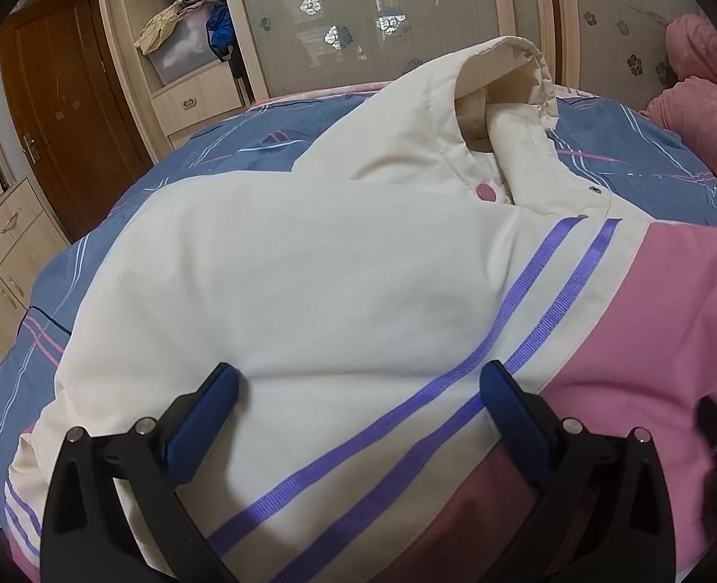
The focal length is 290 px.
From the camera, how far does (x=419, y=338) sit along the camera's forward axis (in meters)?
0.104

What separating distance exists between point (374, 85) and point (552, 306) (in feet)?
2.622

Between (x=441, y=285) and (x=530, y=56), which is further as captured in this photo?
(x=530, y=56)

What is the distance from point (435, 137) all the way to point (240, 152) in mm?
261

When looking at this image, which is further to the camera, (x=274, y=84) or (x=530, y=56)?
(x=274, y=84)

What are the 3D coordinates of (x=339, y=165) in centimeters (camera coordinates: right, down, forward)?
(-1.3, -8.3, 18.2)

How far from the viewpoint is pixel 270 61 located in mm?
674

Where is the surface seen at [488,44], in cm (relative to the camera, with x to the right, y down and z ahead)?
(12.0, -22.5, 17.6)

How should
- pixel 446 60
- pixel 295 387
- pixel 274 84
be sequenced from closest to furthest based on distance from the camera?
1. pixel 295 387
2. pixel 446 60
3. pixel 274 84

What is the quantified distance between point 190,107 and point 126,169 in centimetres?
111.2

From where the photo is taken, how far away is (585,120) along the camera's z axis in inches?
14.01

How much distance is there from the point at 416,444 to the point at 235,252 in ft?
0.340

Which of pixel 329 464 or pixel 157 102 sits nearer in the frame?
pixel 329 464

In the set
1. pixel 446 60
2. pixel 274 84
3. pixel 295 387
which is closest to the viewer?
pixel 295 387

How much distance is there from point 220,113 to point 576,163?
1.122m

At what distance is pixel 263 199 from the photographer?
0.128 meters

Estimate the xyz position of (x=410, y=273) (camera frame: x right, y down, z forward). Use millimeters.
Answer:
(20, -7, 108)

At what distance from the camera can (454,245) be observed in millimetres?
112

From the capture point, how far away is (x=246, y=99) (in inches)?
32.56

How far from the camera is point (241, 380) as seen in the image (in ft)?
0.342

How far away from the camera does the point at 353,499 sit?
0.249 feet

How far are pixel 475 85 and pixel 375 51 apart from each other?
630mm

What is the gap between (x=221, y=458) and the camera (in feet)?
0.270
